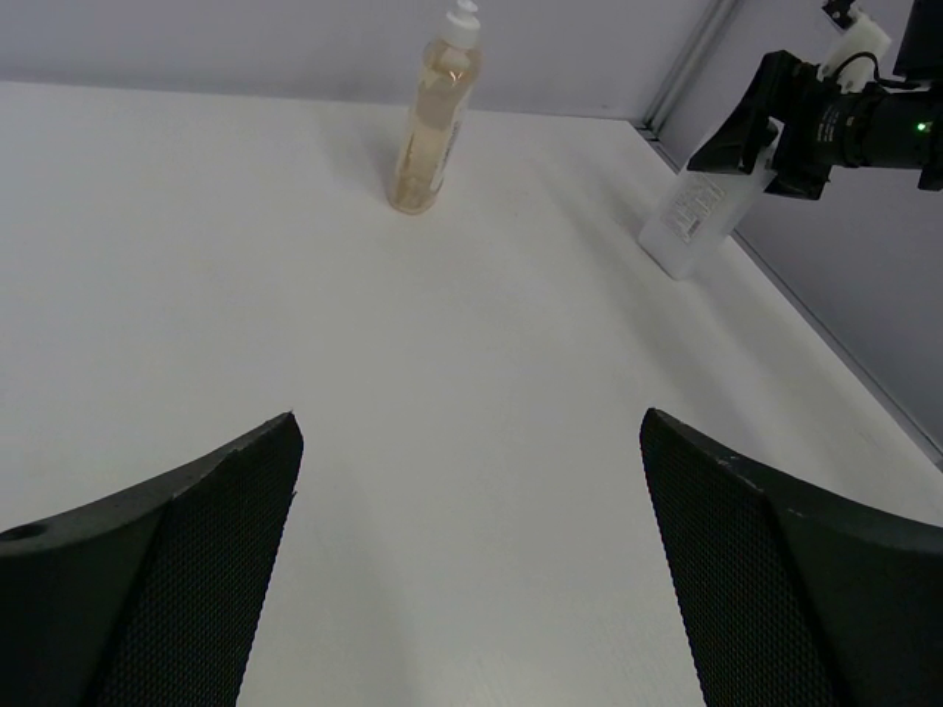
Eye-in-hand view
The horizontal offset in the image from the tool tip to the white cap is 10 mm to the left.
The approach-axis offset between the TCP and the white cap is 434 mm.
